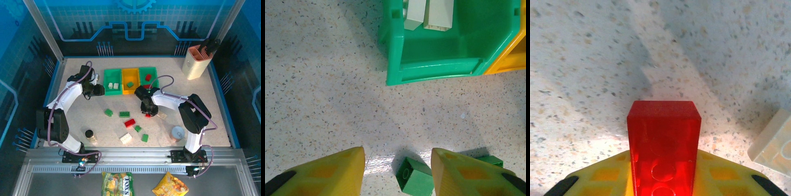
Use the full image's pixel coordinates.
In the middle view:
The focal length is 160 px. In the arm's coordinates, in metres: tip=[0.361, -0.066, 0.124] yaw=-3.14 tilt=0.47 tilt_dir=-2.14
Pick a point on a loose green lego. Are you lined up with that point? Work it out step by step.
Loose green lego: at (415, 180)
Spot straight below the gripper: (374, 117)
Offset right in the picture ~ 0.044 m
Offset up in the picture ~ -0.073 m
Picture right, in the arm's axes = (cos(yaw), sin(yaw)) = (cos(-3.14), sin(-3.14)) = (-1.000, -0.002)
Picture up, in the arm's axes = (-sin(yaw), cos(yaw)) = (0.002, -1.000)
Move = offset right * picture right + offset up * picture up = 0.044 * (-1.000, -0.002) + (-0.073) * (0.002, -1.000) = (-0.044, 0.073) m
Goal = tip + move = (0.361, -0.066) + (-0.044, 0.073) = (0.317, 0.007) m
Length of the move = sqrt((-0.044)**2 + 0.073**2) = 0.085 m
Lined up (within 0.02 m)? 0.085 >= 0.02, so no
